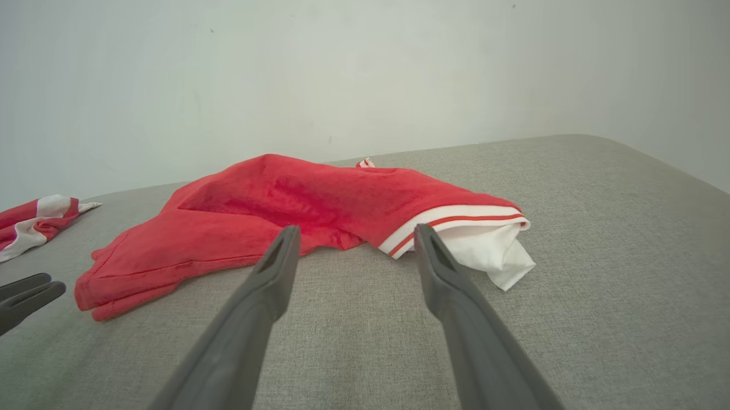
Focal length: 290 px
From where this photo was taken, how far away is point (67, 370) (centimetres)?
about 20.2 centimetres
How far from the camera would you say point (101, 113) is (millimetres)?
about 657 millimetres
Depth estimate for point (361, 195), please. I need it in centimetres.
about 23.8 centimetres
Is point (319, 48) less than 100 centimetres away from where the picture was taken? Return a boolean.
true
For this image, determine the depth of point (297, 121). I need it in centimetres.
about 64.8 centimetres
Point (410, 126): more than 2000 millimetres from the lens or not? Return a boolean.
false
